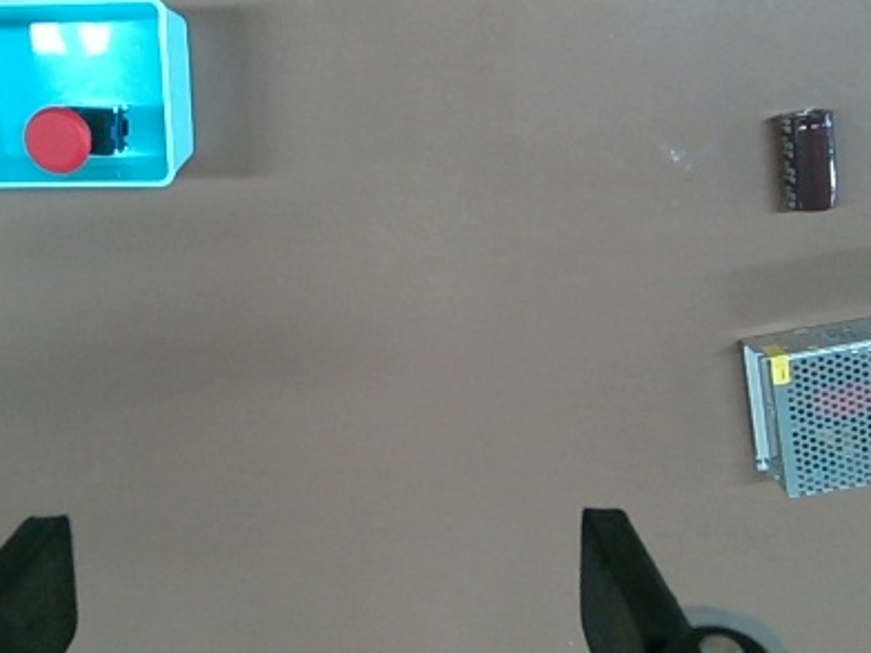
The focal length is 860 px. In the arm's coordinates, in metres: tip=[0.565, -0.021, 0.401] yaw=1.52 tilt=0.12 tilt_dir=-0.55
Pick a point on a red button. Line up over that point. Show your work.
Red button: pixel (56, 136)
Going straight down, the gripper lands at: (406, 183)
Error right in the image: about -0.198 m
Error up in the image: about 0.041 m
Image right, in the arm's axes = (cos(yaw), sin(yaw)) = (cos(1.52), sin(1.52)) = (0.051, 0.999)
Image up, in the arm's axes = (-sin(yaw), cos(yaw)) = (-0.999, 0.051)
Move = error right * image right + error up * image up = -0.198 * (0.051, 0.999) + 0.041 * (-0.999, 0.051) = (-0.051, -0.196) m
New position = tip + move = (0.565, -0.021) + (-0.051, -0.196) = (0.514, -0.217) m
Length of the move = sqrt((-0.051)^2 + (-0.196)^2) = 0.203 m
Lined up to begin with (within 0.02 m)? 0.203 >= 0.02, so no
